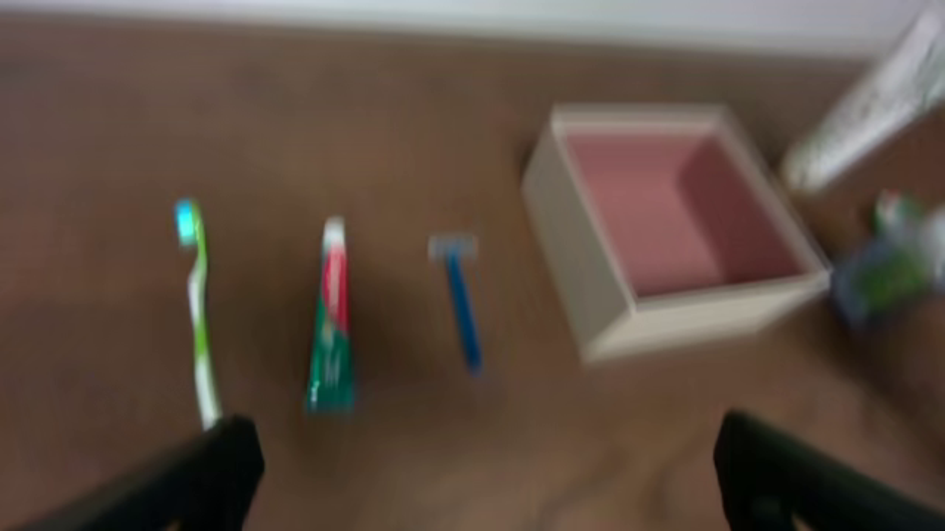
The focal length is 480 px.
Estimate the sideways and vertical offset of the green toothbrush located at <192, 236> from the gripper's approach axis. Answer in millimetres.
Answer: In the gripper's own frame, pointing the fingers straight at the green toothbrush located at <192, 236> calls for a shift of 228mm left and 75mm down.
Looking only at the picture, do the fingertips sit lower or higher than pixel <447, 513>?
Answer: In the picture, the fingertips appear higher than pixel <447, 513>.
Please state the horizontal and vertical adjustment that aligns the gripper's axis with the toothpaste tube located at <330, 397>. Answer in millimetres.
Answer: Aligning the claw with the toothpaste tube located at <330, 397> in the end effector's frame takes 103mm left and 160mm down.
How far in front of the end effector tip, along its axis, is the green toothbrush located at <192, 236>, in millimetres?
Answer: The remaining forward travel before the fingers are even with the green toothbrush located at <192, 236> is 282mm.
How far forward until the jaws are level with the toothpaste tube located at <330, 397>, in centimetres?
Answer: In the gripper's forward direction, the gap from the tips to the toothpaste tube located at <330, 397> measures 19.2cm.
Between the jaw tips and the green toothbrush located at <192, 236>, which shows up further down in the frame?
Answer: The jaw tips are further down in the frame.
